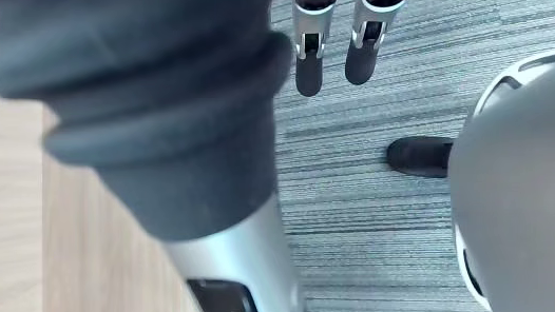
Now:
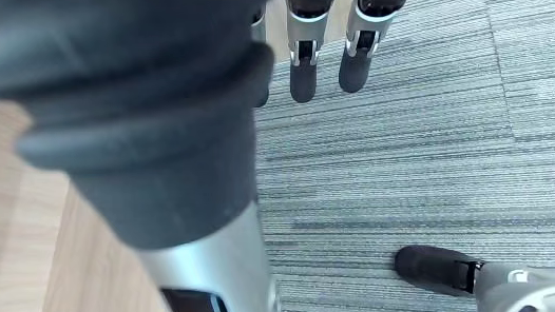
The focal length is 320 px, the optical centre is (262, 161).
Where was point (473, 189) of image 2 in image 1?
[460, 76]
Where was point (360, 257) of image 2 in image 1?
[353, 156]
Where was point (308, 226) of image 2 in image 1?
[301, 133]
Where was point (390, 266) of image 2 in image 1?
[383, 159]
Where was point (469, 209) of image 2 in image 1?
[456, 96]
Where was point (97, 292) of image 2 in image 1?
[96, 219]
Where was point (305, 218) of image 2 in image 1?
[297, 127]
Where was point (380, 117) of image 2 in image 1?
hidden
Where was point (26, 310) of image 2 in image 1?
[26, 245]
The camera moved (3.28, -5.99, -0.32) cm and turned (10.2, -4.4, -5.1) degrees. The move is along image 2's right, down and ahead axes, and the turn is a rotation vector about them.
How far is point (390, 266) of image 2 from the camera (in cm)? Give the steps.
In image 1: (383, 159)
Lens distortion: small
Without the rotation = (383, 159) rotated by (-10.2, 4.4, 5.1) degrees = (412, 230)
Disparity in y = 230 - 266 = -36 px
Pixels from centre = 230 - 161 = 69 px
Depth = (focal length · move down - pixels from centre · move ahead) / disparity = (320 · (-5.99) - 69 · (-0.32)) / (-36) = (-1916.8 - (-22.08)) / (-36) = -1894.72 / (-36) = 52.6 cm
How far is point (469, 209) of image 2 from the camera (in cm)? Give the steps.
In image 1: (456, 96)
Lens distortion: small
Without the rotation = (456, 96) rotated by (-10.2, 4.4, 5.1) degrees = (491, 171)
Disparity in y = 171 - 209 = -38 px
Pixels from centre = 171 - 161 = 10 px
Depth = (focal length · move down - pixels from centre · move ahead) / disparity = (320 · (-5.99) - 10 · (-0.32)) / (-38) = (-1916.8 - (-3.2)) / (-38) = -1913.6 / (-38) = 50.4 cm
